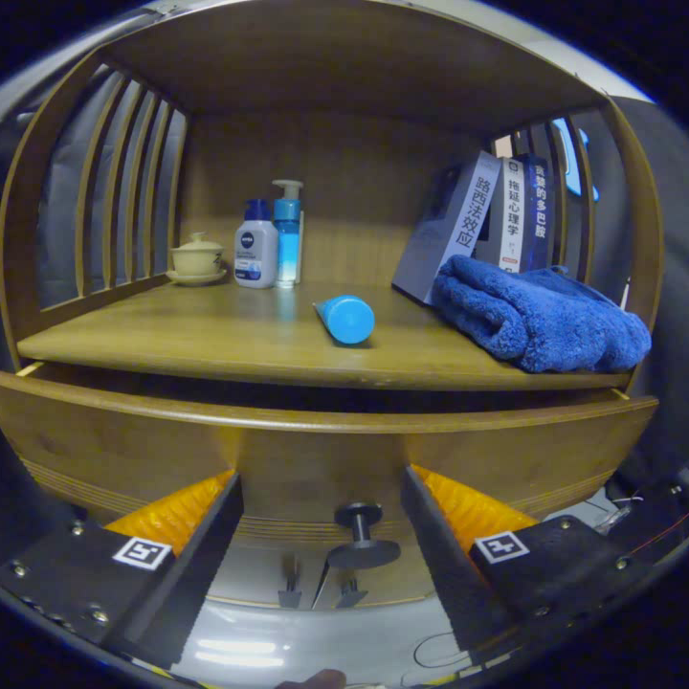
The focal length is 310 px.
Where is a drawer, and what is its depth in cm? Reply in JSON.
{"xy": [317, 446], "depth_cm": 13.7}
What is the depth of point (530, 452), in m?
0.149
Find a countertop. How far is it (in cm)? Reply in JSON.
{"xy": [240, 344], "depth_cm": 20.0}
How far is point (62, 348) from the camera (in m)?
0.169
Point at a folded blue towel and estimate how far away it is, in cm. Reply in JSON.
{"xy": [542, 321], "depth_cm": 16.5}
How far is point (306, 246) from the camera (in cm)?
48.0
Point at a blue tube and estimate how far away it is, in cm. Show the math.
Location: (345, 319)
Edge pixels: (326, 330), (371, 308)
Apparent size = sqrt((371 - 326)**2 + (330 - 308)**2) = 50 px
Actual size ~ 3.4 cm
Depth = focal length * actual size / apparent size = 310 * 3.4 / 50 = 21.1 cm
